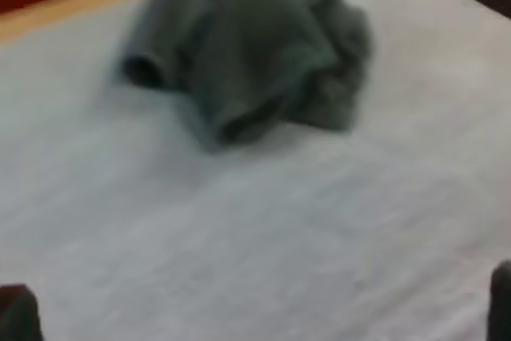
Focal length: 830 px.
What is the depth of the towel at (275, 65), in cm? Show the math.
Actual size: about 19.8 cm
Endpoints: (146, 8), (356, 101)
Apparent size = sqrt((356 - 146)^2 + (101 - 8)^2) = 230 px
Distance = focal length * actual size / apparent size = 830 * 19.8 / 230 = 71.5 cm
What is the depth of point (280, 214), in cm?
54.1
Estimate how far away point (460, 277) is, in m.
0.51
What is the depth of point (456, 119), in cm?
63.3
